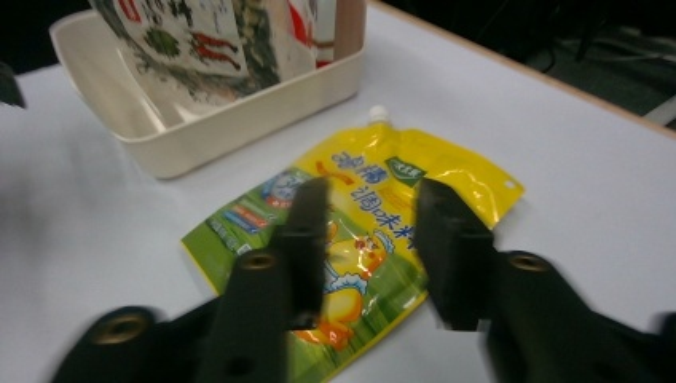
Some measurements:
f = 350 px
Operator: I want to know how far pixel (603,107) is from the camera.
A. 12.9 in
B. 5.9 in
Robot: A. 12.9 in
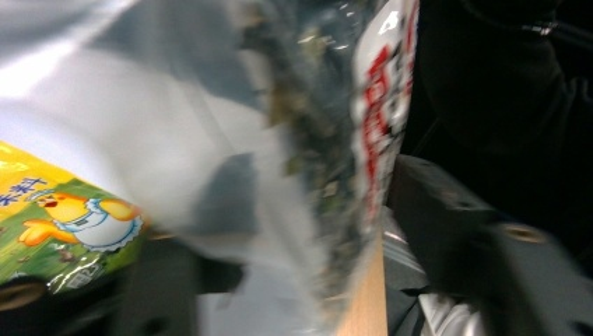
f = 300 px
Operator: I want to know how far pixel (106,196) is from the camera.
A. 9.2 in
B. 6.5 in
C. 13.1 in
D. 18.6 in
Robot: A. 9.2 in
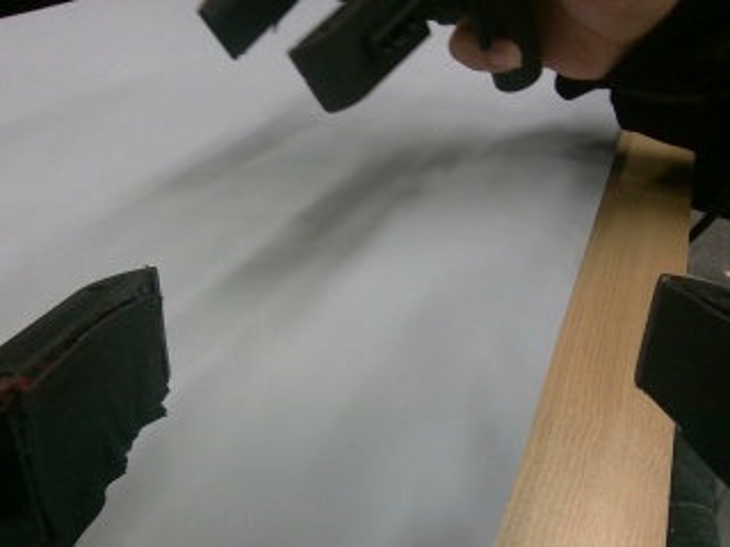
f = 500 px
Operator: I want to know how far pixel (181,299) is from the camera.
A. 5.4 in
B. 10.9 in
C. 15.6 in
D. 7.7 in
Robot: D. 7.7 in
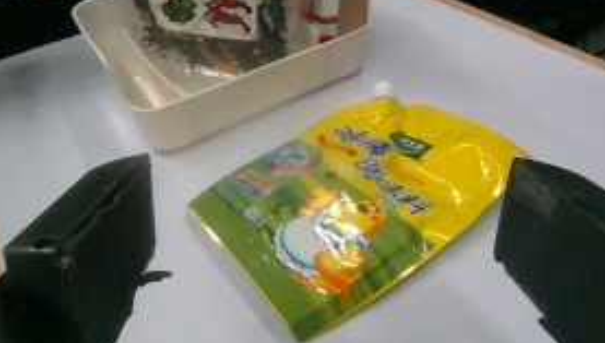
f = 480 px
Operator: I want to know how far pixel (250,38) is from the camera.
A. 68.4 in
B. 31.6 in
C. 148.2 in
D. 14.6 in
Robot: D. 14.6 in
